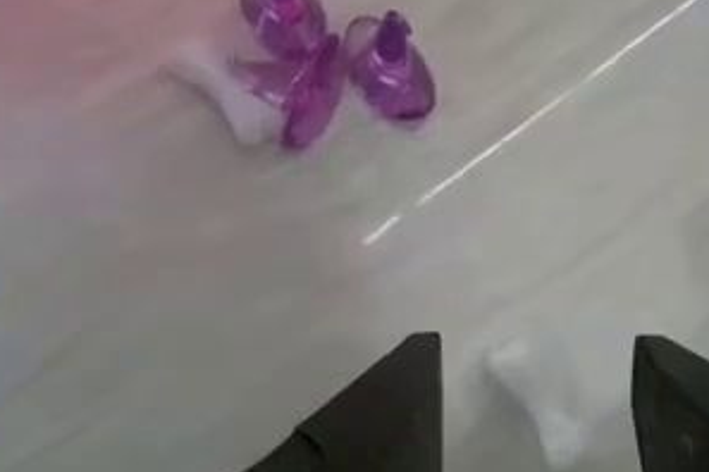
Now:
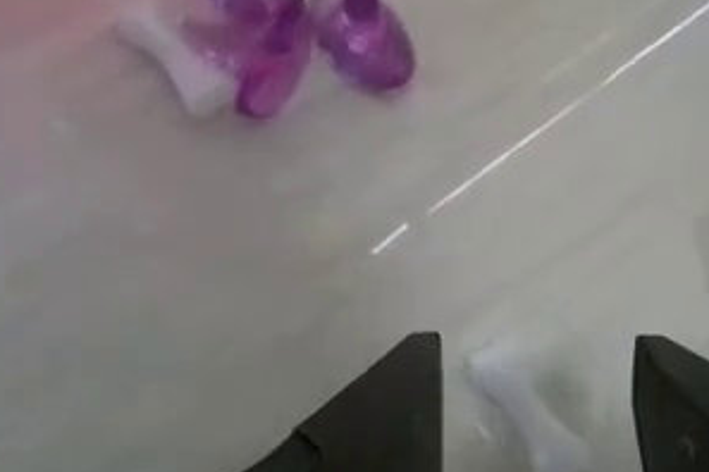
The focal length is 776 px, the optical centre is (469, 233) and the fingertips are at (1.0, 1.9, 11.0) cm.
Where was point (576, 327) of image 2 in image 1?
[576, 325]
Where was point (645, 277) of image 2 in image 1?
[638, 276]
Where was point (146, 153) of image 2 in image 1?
[202, 179]
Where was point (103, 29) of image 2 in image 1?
[158, 67]
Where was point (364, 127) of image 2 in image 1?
[391, 150]
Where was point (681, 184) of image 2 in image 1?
[670, 191]
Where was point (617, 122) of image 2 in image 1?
[613, 138]
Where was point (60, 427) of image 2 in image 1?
[122, 423]
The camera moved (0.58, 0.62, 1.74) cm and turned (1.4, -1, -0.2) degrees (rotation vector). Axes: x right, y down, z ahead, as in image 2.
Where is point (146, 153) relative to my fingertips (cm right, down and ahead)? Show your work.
In image 1: (202, 179)
Lens distortion: small
With the camera's turn undone = (202, 179) rotated by (-1.4, 1, 0.2) degrees = (218, 197)
Parallax in x = 218 - 146 = 72 px
Pixels from centre = 218 - 469 = -251 px
Depth = (focal length × move right - pixels from centre × move ahead) / parallax = (776 × 0.58 - (-251) × 1.74) / 72 = (450.08 - (-436.74)) / 72 = 886.82 / 72 = 12.3 cm
Right of the camera = (x - centre x) × depth / focal length = (146 - 469) × 12.3 / 776 = -5.1 cm
Down from the camera = (y - centre y) × depth / focal length = (153 - 233) × 12.3 / 776 = -1.3 cm
From the fingertips = (right, down, depth) - fingertips = (-5.1, -1.3, 12.3) - (1.0, 1.9, 11.0) = (-6.1, -3.2, 1.3) cm
Between the fingers? no
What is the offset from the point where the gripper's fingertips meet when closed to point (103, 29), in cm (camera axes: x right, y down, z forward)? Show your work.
In image 1: (158, 67)
Lens distortion: small
With the camera's turn undone = (158, 67) rotated by (-1.4, 1, 0.2) degrees = (176, 87)
Parallax in x = 176 - 103 = 73 px
Pixels from centre = 176 - 469 = -293 px
Depth = (focal length × move right - pixels from centre × move ahead) / parallax = (776 × 0.58 - (-293) × 1.74) / 73 = (450.08 - (-509.82)) / 73 = 959.9 / 73 = 13.1 cm
Right of the camera = (x - centre x) × depth / focal length = (103 - 469) × 13.1 / 776 = -6.2 cm
Down from the camera = (y - centre y) × depth / focal length = (29 - 233) × 13.1 / 776 = -3.4 cm
From the fingertips = (right, down, depth) - fingertips = (-6.2, -3.4, 13.1) - (1.0, 1.9, 11.0) = (-7.2, -5.3, 2.1) cm
Between the fingers? no
